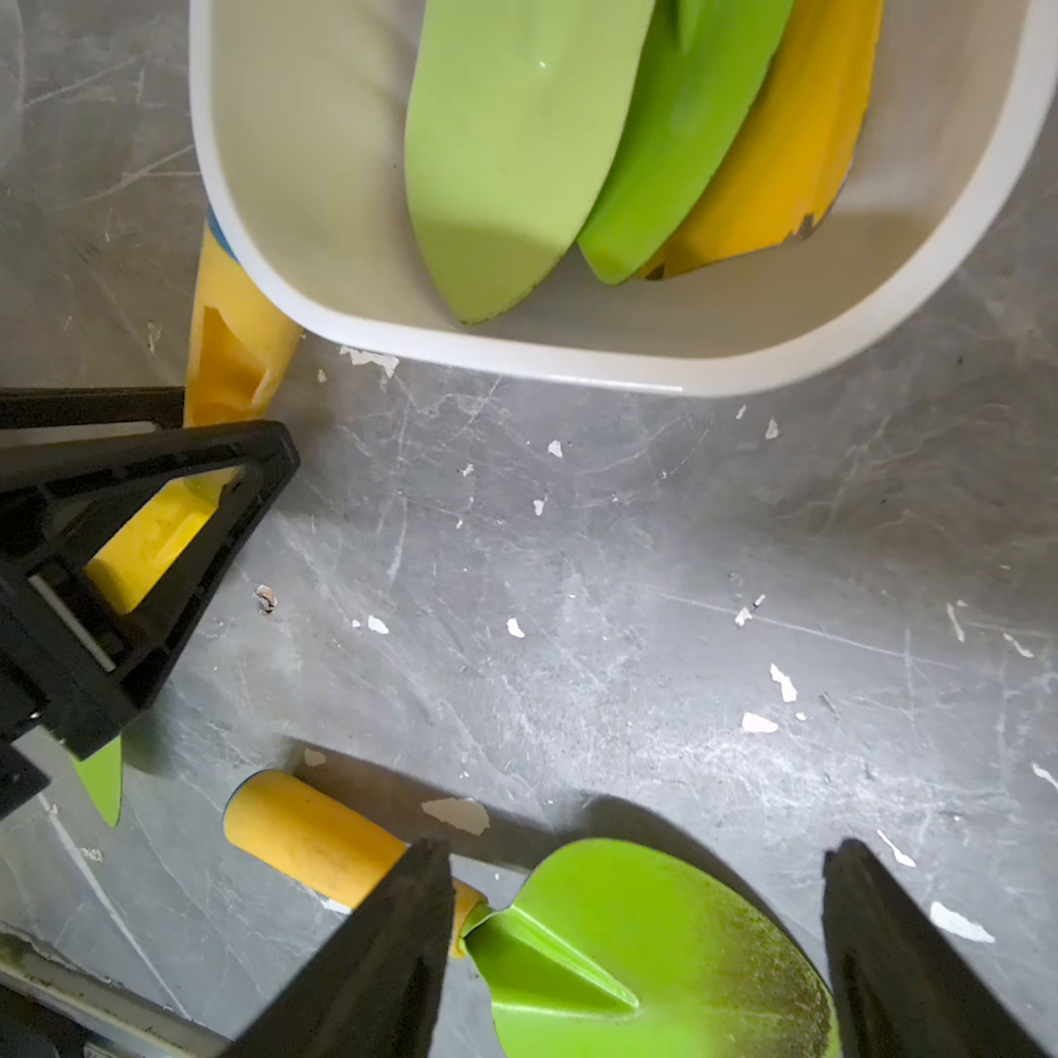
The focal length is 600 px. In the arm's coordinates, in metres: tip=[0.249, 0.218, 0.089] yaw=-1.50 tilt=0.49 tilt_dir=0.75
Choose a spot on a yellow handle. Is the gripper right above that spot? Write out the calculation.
Yellow handle: at (288, 824)
Going straight down, the gripper lands at: (712, 689)
Offset right in the picture ≈ -0.138 m
Offset up in the picture ≈ -0.052 m
Picture right, in the arm's axes = (cos(yaw), sin(yaw)) = (cos(-1.50), sin(-1.50)) = (0.071, -0.997)
Picture up, in the arm's axes = (-sin(yaw), cos(yaw)) = (0.997, 0.071)
Move = offset right × picture right + offset up × picture up = -0.138 × (0.071, -0.997) + (-0.052) × (0.997, 0.071) = (-0.062, 0.134) m
New position = tip + move = (0.249, 0.218) + (-0.062, 0.134) = (0.187, 0.352) m
Distance to move = √((-0.062)² + 0.134²) = 0.148 m
Lined up (within 0.02 m)? 0.148 ≥ 0.02, so no
